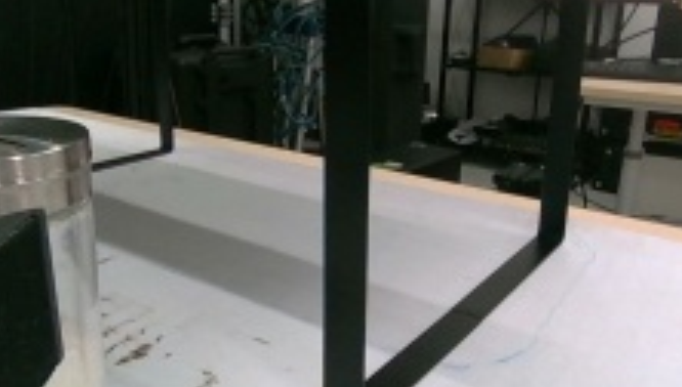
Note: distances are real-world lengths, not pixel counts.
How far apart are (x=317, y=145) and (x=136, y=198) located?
2.43 metres

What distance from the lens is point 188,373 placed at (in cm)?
23.9

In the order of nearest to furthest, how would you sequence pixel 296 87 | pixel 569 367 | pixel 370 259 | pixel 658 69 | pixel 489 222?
pixel 569 367 < pixel 370 259 < pixel 489 222 < pixel 658 69 < pixel 296 87

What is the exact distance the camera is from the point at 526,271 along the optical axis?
13.11 inches

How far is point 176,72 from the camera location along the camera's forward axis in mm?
2027

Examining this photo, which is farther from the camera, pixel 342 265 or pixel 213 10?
pixel 213 10

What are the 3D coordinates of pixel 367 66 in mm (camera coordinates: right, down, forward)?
(7, -34, 177)

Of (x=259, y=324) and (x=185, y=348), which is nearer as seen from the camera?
(x=185, y=348)

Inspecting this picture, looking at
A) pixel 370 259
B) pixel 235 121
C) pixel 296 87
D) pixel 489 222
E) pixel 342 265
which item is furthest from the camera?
pixel 296 87

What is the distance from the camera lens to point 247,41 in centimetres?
259.6

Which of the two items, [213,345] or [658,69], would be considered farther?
[658,69]

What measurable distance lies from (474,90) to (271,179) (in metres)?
3.19

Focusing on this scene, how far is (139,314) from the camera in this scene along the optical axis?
0.917ft

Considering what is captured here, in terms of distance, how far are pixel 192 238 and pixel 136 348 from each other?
118 millimetres

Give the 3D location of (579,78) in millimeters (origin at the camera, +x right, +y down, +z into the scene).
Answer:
(125, -61, 357)

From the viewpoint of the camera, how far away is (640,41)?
2.95m

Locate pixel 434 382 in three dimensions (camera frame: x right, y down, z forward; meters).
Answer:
(0.033, 0.068, 0.240)

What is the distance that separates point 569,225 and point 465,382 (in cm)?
19.4

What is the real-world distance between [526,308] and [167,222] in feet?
0.67

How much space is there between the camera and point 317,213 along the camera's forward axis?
0.41 m

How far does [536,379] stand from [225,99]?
1993 mm

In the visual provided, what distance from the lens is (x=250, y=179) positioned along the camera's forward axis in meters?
0.48

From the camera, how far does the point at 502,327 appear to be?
11.14 inches
